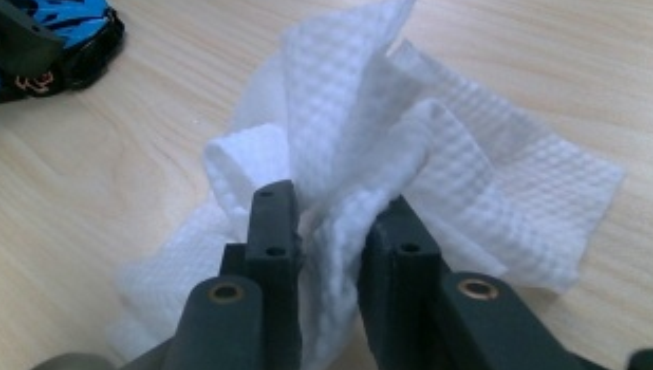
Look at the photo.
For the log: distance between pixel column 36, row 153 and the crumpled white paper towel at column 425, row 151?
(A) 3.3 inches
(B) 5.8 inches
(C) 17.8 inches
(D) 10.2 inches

B

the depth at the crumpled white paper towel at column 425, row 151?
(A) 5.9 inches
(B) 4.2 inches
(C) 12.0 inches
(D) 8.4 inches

B

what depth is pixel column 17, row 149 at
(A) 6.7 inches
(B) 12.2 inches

A

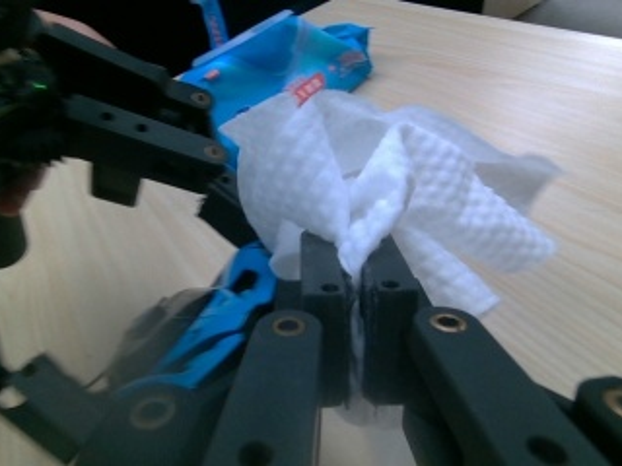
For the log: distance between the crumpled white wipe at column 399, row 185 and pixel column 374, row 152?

0.4 inches

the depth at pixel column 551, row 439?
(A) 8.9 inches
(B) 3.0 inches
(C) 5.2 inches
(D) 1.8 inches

D

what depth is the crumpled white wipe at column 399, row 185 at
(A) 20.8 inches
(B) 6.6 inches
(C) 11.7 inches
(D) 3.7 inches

D

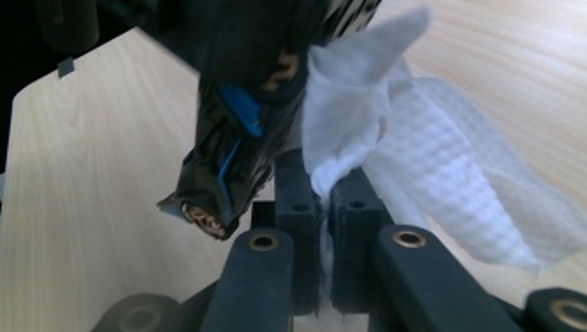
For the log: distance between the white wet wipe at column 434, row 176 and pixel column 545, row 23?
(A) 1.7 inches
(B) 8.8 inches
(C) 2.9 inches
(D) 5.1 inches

B

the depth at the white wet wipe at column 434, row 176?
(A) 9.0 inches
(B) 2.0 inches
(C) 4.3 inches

C

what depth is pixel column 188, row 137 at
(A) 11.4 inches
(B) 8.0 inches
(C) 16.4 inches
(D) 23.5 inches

A

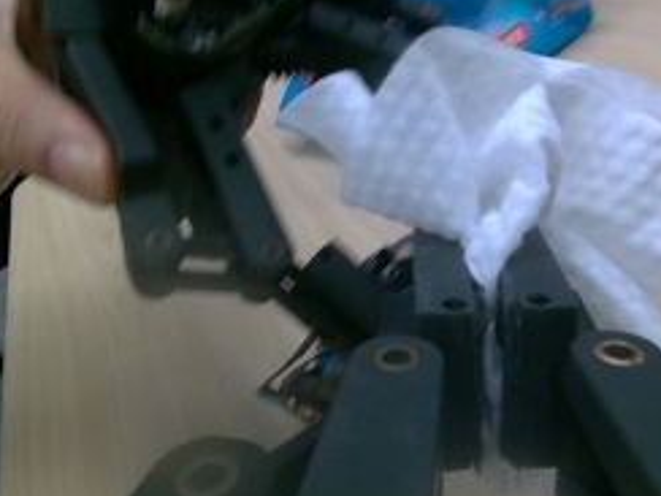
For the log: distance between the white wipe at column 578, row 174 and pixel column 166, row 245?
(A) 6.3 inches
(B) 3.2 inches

B

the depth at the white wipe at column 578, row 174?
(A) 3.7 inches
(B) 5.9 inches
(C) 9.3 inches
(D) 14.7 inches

A

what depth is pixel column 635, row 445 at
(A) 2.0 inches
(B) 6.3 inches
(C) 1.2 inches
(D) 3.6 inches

A

